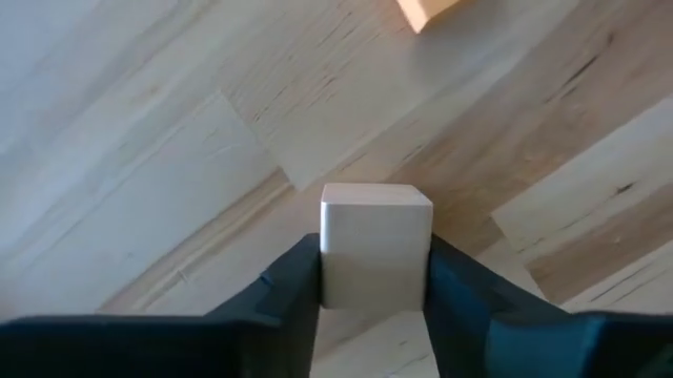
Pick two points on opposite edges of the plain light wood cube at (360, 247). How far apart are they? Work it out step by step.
True span ≈ 2.8 cm
Endpoints: (320, 246), (428, 250)
Span in the image = √((428 - 320)² + (250 - 246)²) = 108 px
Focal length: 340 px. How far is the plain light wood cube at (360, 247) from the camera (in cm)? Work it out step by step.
Depth = focal length × true span / span in the image = 340 × 2.8 / 108 = 8.8 cm
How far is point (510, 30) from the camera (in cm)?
10.5
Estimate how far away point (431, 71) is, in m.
0.108
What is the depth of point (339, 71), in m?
0.108
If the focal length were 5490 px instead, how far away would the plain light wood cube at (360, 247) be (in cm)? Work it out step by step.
Depth = focal length × true span / span in the image = 5490 × 2.8 / 108 = 142.3 cm
